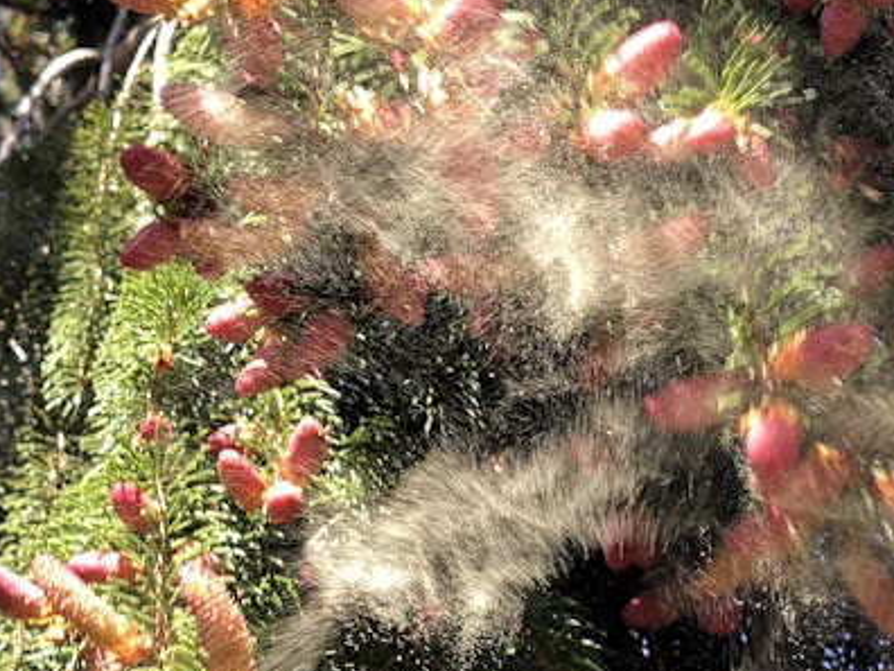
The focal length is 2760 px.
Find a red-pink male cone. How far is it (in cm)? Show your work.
Pixel: (822, 353)
Edge pixels: (770, 371), (874, 335)
Span in pixels = sqrt((874 - 770)^2 + (371 - 335)^2) = 110 px
Physical span ≈ 2.1 cm
Distance = focal length * physical span / span in pixels = 2760 * 2.1 / 110 = 52.7 cm
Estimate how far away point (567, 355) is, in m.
0.569
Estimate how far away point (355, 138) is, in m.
0.553
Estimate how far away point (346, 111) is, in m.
0.554
